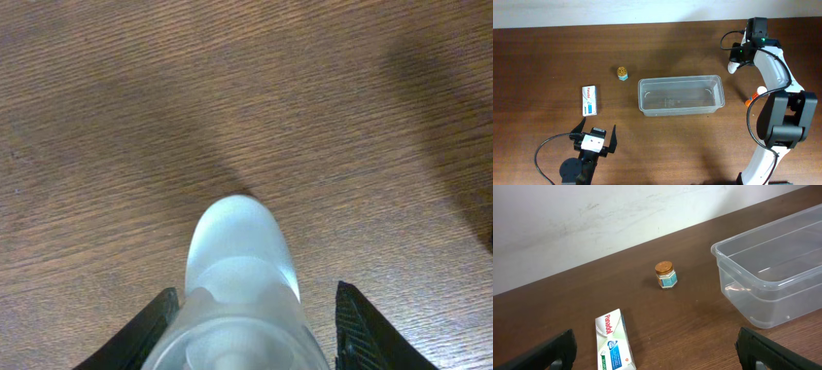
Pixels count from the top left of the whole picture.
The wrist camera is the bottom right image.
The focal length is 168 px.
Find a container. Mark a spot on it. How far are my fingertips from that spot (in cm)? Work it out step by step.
Where the fingertips would meet: pixel (656, 336), depth ~ 9.5 cm
Container: pixel (780, 273), depth ~ 33.0 cm
Forward = object depth - fingertip depth = 33.0 - 9.5 = 23.5 cm
Right of the fingertips ~ 24.6 cm
Down from the fingertips ~ -4.3 cm
Distance = sqrt(forward**2 + right**2 + down**2) = sqrt(23.5**2 + 24.6**2 + (-4.3)**2) = 34.3 cm
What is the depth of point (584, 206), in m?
0.52
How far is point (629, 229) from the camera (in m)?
0.59
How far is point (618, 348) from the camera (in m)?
0.26
